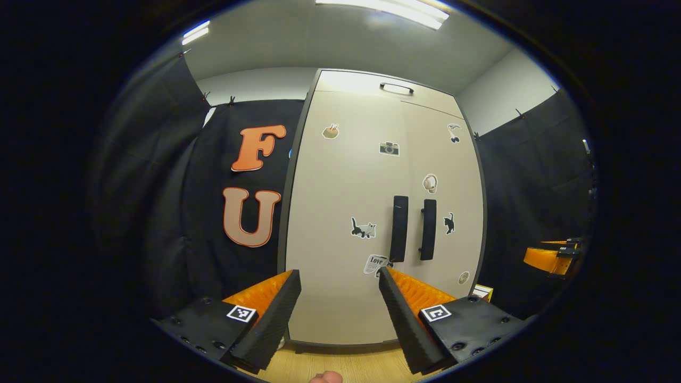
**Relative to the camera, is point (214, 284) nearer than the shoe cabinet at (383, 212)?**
No.

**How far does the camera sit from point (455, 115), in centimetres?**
It's roughly 40.6 cm from the lens.

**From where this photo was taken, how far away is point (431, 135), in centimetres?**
The camera is 38.2 cm from point (431, 135).

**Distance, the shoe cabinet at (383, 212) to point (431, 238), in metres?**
Somewhere around 0.124 m.

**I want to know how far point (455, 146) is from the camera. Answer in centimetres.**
The camera is 38.1 cm from point (455, 146).

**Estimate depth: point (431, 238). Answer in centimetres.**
About 30.6 cm.

